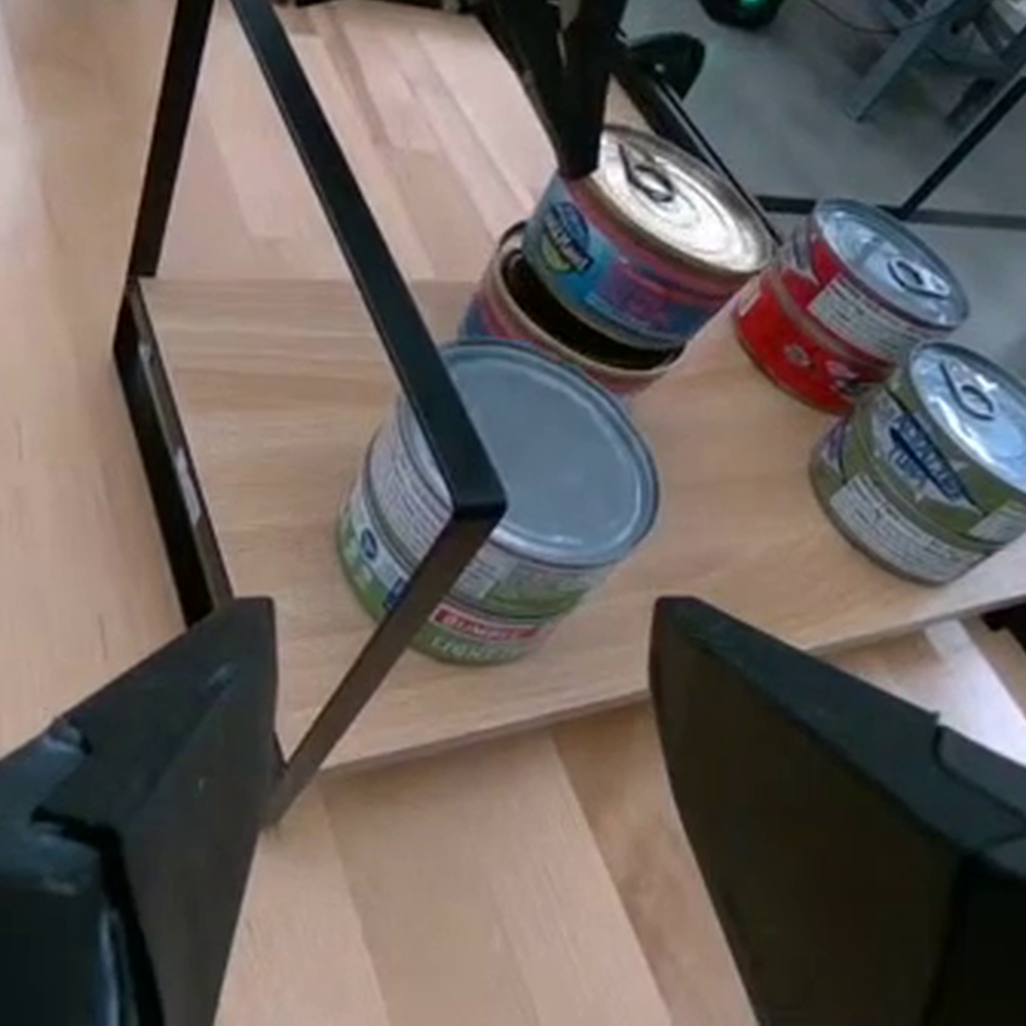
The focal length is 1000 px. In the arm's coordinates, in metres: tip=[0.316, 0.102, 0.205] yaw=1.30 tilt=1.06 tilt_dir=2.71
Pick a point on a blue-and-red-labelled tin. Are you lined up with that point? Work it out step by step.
Blue-and-red-labelled tin: pixel (647, 243)
Where the gripper would land if it went straight down: (201, 1016)
Gap right in the picture ≈ 0.109 m
Gap up in the picture ≈ 0.219 m
Picture right, in the arm's axes = (cos(yaw), sin(yaw)) = (cos(1.30), sin(1.30)) = (0.267, 0.964)
Picture up, in the arm's axes = (-sin(yaw), cos(yaw)) = (-0.964, 0.267)
Move = gap right × picture right + gap up × picture up = 0.109 × (0.267, 0.964) + 0.219 × (-0.964, 0.267) = (-0.182, 0.164) m
Goal = tip + move = (0.316, 0.102) + (-0.182, 0.164) = (0.134, 0.266) m
Length of the move = √((-0.182)² + 0.164²) = 0.245 m
Lined up (within 0.02 m)? 0.245 ≥ 0.02, so no
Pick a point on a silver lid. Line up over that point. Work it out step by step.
Silver lid: pixel (558, 433)
Where the gripper would land if it went straight down: (201, 1016)
Gap right in the picture ≈ 0.078 m
Gap up in the picture ≈ 0.147 m
Picture right, in the arm's axes = (cos(yaw), sin(yaw)) = (cos(1.30), sin(1.30)) = (0.267, 0.964)
Picture up, in the arm's axes = (-sin(yaw), cos(yaw)) = (-0.964, 0.267)
Move = gap right × picture right + gap up × picture up = 0.078 × (0.267, 0.964) + 0.147 × (-0.964, 0.267) = (-0.121, 0.114) m
Goal = tip + move = (0.316, 0.102) + (-0.121, 0.114) = (0.195, 0.216) m
Length of the move = √((-0.121)² + 0.114²) = 0.166 m
Lined up before the move (within 0.02 m)? 0.166 ≥ 0.02, so no
